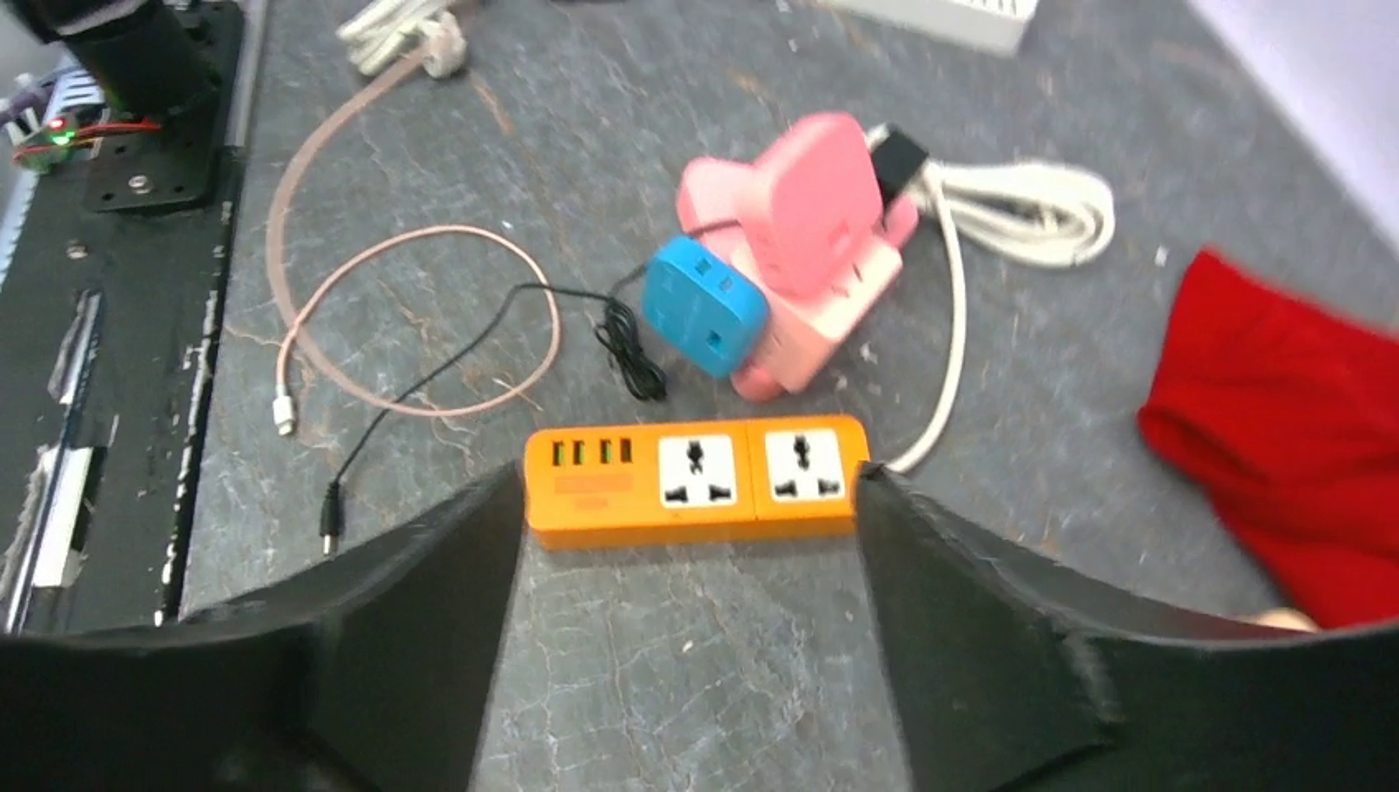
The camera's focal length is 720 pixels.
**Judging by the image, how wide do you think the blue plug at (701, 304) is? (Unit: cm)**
5.7 centimeters

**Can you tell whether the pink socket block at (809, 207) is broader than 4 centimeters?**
yes

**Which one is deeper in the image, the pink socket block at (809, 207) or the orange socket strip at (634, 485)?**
the orange socket strip

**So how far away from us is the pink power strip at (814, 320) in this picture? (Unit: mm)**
297 millimeters

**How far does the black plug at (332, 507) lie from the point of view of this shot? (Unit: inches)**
13.3 inches

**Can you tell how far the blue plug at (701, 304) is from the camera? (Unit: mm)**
307 millimeters

